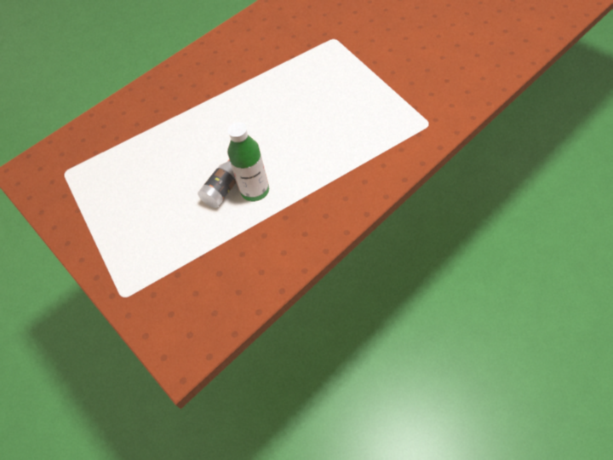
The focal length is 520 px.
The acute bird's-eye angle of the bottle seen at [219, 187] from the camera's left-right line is 61 deg.
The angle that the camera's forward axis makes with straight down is 33 deg.
